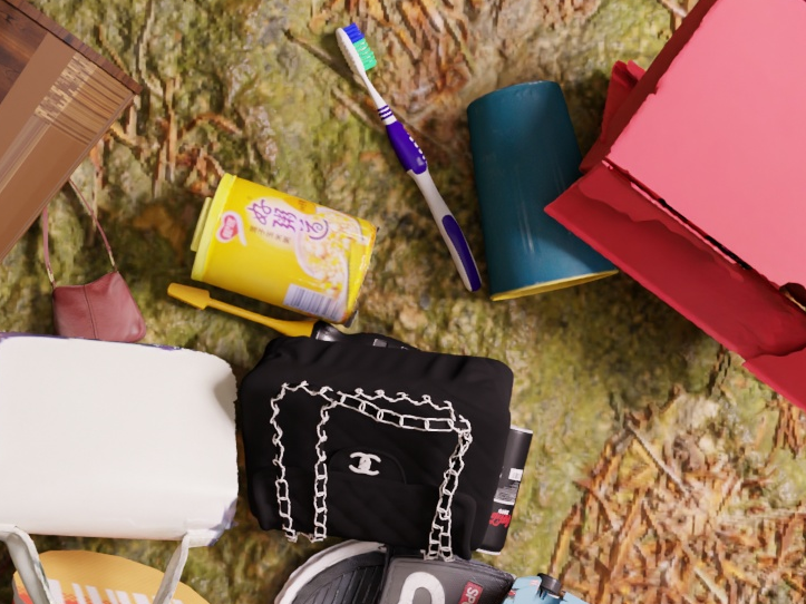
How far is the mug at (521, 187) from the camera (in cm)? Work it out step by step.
Edge pixels: (501, 88), (555, 289)
Physical span ≈ 12.8 cm
Span in pixels = √((555 − 501)² + (289 − 88)²) = 208 px
Focal length ≈ 1020 px
Distance = focal length × physical span ÷ span in pixels = 1020 × 12.8 ÷ 208 = 62.8 cm
